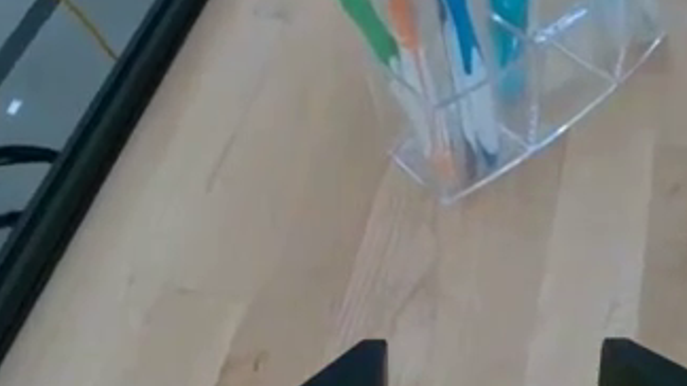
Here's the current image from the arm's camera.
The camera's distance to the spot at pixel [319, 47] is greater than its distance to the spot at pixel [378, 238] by 3.3 in.
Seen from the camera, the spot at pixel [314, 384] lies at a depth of 3.4 in.
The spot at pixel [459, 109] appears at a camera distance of 13.1 in.
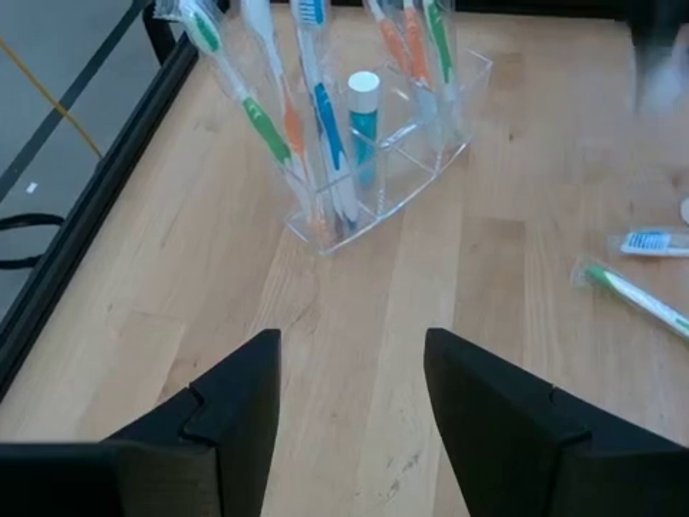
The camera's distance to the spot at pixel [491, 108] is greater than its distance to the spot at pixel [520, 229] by 2.9 in.
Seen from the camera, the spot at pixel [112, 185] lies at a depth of 15.5 in.
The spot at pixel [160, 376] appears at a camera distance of 12.3 in.
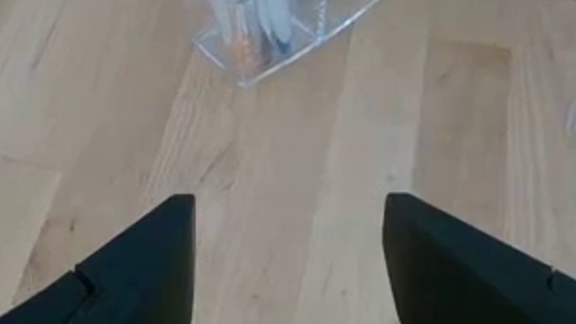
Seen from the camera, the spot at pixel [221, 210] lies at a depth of 12.8 in.
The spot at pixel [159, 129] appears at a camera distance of 13.6 in.
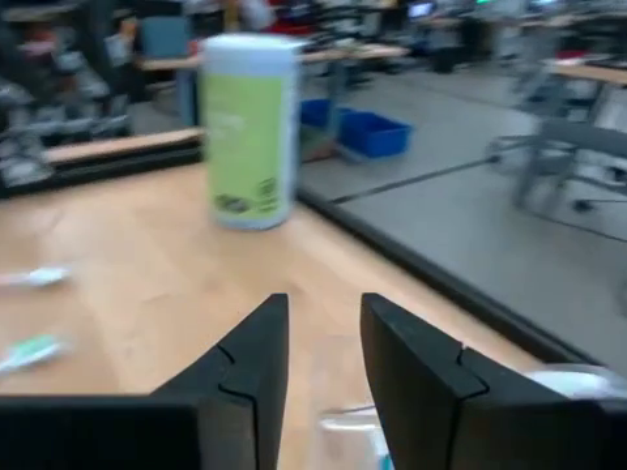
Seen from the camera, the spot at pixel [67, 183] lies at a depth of 23.2 in.
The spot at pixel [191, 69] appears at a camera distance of 93.0 in.
